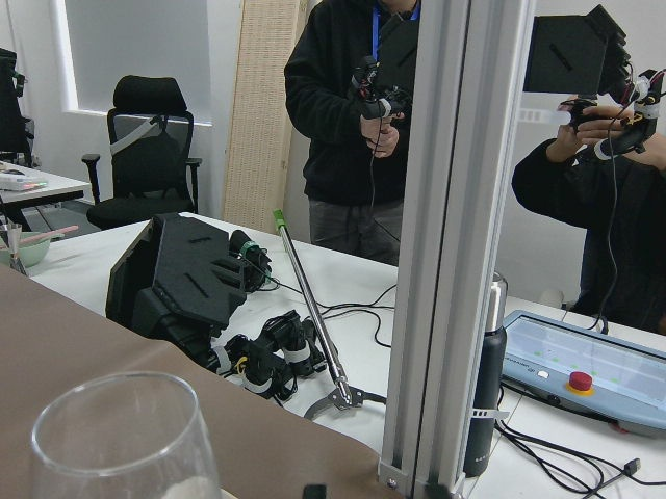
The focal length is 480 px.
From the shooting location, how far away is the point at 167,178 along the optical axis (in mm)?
3002

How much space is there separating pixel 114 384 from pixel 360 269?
97.5 centimetres

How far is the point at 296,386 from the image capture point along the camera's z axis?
69.6 centimetres

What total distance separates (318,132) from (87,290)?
0.655 meters

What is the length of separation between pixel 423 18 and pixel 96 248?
1165mm

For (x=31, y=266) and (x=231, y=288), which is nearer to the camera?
(x=231, y=288)

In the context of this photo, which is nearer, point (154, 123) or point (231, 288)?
point (231, 288)

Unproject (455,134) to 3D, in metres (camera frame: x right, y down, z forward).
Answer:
(0.076, -0.072, 0.304)

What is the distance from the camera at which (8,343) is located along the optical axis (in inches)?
23.93

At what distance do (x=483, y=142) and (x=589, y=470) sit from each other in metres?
0.486

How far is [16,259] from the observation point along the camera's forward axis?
1.038 m

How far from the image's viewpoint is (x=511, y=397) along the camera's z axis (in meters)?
0.711

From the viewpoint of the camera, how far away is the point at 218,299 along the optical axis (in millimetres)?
745

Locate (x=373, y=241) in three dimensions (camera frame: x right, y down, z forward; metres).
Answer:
(0.115, -0.019, 1.430)

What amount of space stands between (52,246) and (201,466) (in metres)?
1.238

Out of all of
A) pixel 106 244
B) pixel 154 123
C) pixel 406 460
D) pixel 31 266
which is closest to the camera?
pixel 406 460

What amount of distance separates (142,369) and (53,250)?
32.46 inches

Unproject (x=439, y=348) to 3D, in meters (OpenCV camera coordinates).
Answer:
(0.076, 0.073, 0.346)

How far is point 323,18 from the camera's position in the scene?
1253 mm

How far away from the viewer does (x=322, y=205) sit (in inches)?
56.21

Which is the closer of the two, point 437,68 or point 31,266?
point 437,68

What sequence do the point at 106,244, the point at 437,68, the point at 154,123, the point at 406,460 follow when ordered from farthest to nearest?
1. the point at 154,123
2. the point at 106,244
3. the point at 406,460
4. the point at 437,68

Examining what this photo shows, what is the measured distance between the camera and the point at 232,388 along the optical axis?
53.6 centimetres
